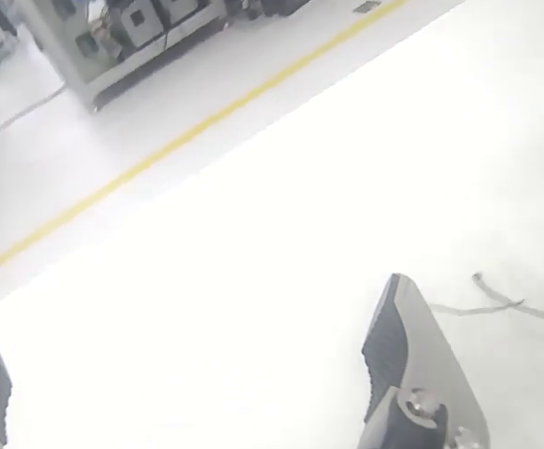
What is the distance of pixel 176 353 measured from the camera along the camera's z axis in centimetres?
38.2

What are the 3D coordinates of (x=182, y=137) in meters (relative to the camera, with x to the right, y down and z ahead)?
(-0.463, -0.458, 2.212)

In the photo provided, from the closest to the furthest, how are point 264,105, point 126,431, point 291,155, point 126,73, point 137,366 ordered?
point 126,431 → point 137,366 → point 291,155 → point 264,105 → point 126,73

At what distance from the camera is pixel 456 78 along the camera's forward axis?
0.55 metres

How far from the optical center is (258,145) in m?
0.59

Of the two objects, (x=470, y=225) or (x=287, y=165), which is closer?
(x=470, y=225)

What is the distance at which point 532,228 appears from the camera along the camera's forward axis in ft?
1.22

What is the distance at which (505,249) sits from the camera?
0.37m

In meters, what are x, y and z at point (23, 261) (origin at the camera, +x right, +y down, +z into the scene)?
(-1.207, 0.172, 1.885)

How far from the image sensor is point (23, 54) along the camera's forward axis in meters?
5.71

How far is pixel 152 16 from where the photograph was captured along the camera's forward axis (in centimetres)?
292.0

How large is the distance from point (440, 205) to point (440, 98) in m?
0.17

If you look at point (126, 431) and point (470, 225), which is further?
point (470, 225)

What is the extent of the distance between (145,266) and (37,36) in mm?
2819

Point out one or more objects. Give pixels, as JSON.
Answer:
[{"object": "zip ties", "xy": [519, 305]}]

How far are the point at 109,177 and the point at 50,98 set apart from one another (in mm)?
2109

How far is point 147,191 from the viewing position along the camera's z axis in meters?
1.95

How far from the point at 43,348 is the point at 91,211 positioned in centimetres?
169.5
